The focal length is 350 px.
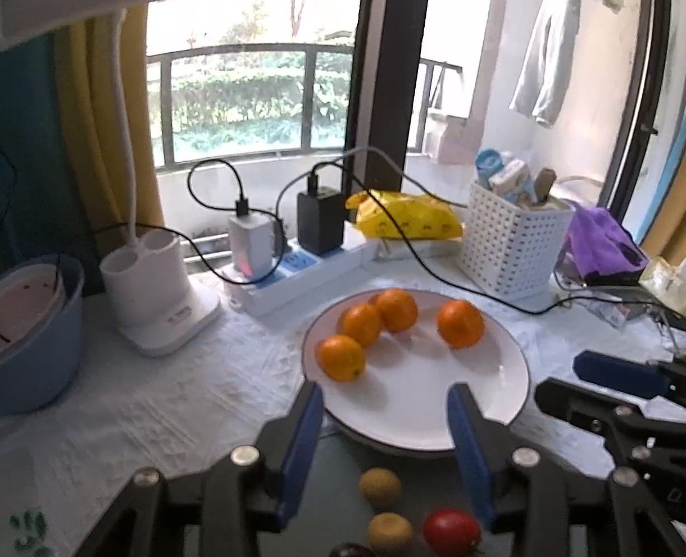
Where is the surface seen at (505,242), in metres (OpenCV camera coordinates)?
(0.169, -0.040, 0.332)

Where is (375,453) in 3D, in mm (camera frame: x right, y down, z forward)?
(19, 117, 210)

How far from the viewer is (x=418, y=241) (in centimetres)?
43.0

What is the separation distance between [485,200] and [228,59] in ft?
1.350

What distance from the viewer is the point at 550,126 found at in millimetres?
1119

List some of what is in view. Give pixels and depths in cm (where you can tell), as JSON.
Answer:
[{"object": "white plate", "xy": [430, 416], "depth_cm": 22.9}, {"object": "blue bowl", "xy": [46, 361]}]

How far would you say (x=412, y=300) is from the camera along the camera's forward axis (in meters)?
0.297

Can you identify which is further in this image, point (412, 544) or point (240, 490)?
point (412, 544)

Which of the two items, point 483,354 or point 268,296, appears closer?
point 483,354

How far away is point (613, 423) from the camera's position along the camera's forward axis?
0.096 m

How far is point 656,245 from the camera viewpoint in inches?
28.23

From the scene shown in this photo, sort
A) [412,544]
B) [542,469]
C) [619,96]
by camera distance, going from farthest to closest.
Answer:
[619,96] > [412,544] > [542,469]

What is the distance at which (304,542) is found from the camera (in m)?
0.155

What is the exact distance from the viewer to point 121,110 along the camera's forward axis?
0.188 meters

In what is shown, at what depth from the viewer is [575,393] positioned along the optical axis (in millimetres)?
123

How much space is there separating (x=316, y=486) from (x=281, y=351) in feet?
0.427

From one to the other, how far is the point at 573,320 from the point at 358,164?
348mm

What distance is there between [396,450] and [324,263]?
229 mm
